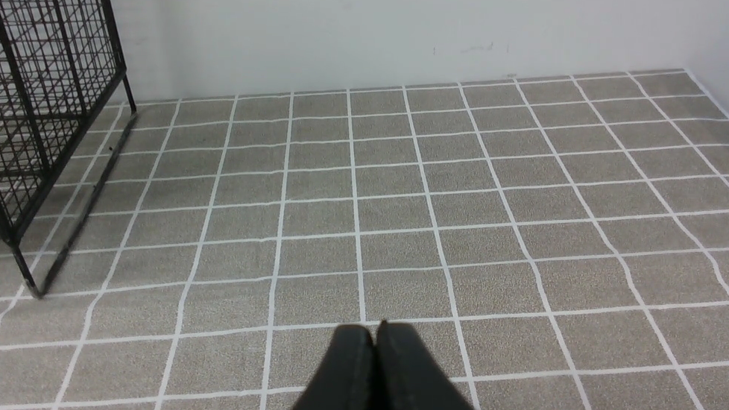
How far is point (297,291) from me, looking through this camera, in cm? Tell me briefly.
From the lens, point (297,291) is about 42.7 cm away.
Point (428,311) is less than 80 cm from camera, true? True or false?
True.
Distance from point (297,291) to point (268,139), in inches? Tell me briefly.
Point (297,291) lies at a distance from point (268,139) of about 7.9 in.
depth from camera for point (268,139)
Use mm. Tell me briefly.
From where the picture was taken, point (268,139) is about 590 mm away.
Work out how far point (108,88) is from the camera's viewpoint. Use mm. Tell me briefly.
The z-distance from the camera to point (108,88) is 571 mm.
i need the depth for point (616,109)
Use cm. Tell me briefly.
The camera is separated from point (616,109) by 60.9 cm.
